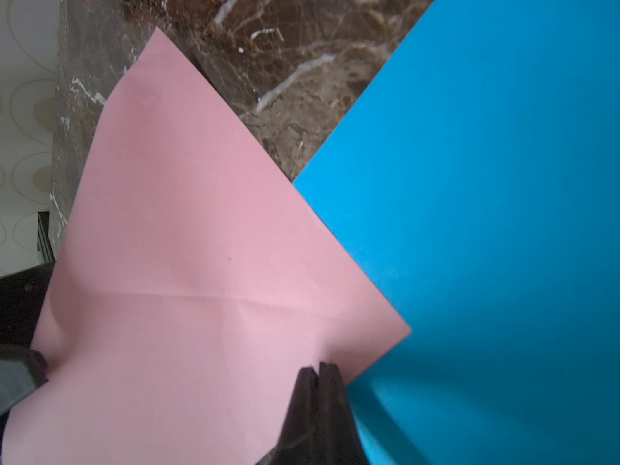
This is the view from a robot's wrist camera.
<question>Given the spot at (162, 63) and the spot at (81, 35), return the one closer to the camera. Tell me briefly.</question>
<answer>The spot at (162, 63).</answer>
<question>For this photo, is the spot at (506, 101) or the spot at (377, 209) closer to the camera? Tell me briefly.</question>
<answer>Looks like the spot at (506, 101).</answer>
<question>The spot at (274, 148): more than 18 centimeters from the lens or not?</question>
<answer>No</answer>
